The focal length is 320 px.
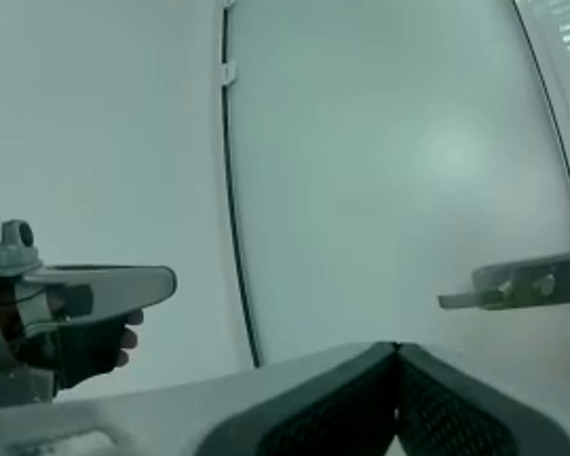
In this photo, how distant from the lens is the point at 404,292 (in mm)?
586

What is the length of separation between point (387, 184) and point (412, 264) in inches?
6.52

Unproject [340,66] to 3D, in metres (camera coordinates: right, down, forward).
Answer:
(0.110, -0.369, 0.670)

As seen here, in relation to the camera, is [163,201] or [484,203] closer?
[484,203]

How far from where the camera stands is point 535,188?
0.390m

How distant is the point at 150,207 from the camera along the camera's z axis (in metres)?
0.983

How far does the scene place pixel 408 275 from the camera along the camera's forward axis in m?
0.575

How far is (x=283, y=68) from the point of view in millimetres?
817

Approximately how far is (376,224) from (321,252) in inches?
6.47

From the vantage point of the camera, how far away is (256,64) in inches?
35.83

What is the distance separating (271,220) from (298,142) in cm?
22.0

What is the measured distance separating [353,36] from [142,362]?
973 mm

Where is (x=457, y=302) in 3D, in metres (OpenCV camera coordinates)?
(0.245, 0.120, 0.422)

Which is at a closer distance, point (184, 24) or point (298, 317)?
point (298, 317)

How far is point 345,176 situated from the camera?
676mm

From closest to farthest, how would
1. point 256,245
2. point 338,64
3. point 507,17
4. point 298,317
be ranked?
point 507,17
point 338,64
point 298,317
point 256,245

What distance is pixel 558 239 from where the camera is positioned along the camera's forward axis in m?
0.368

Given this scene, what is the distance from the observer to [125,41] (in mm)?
1016

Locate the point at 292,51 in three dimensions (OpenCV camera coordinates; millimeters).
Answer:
(-4, -465, 792)

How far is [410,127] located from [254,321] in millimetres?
700

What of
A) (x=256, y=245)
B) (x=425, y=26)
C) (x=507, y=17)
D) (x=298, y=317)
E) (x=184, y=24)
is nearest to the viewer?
(x=507, y=17)

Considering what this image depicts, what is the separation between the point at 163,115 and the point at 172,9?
1.603 ft

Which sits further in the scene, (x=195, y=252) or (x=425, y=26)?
(x=195, y=252)
